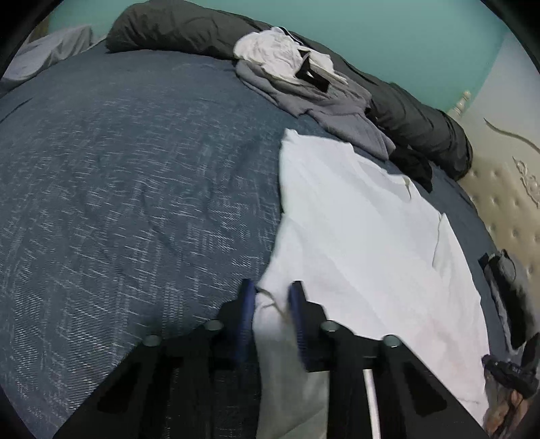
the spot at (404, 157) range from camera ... 43.8 cm.
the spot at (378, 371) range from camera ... 5.5 cm.
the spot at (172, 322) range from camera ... 9.4 cm.
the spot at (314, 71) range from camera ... 42.7 cm.
